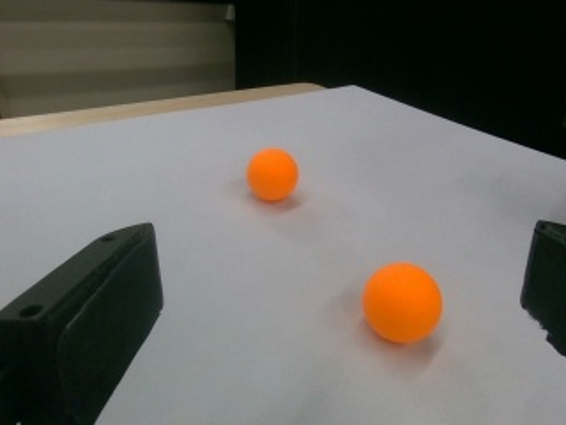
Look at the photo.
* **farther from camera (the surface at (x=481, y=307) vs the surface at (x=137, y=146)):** The surface at (x=137, y=146)
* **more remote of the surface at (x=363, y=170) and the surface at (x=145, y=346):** The surface at (x=363, y=170)
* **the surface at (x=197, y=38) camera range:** 161 cm
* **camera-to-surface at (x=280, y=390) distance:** 17 cm
